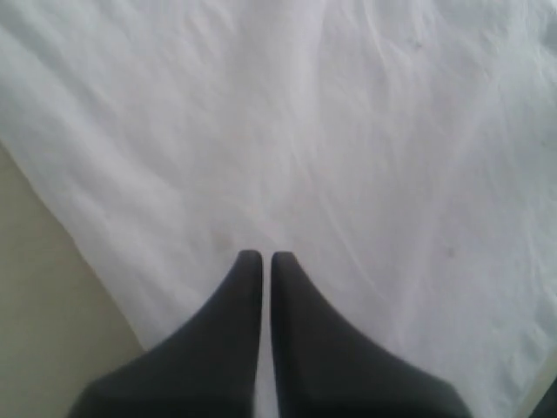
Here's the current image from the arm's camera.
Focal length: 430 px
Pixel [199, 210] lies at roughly 16 centimetres from the camera.
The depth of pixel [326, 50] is 20 centimetres.
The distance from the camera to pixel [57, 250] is 14 centimetres.
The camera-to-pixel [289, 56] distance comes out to 19 centimetres.
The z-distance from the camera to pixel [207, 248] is 16 centimetres.
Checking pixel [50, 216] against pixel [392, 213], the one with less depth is pixel [50, 216].
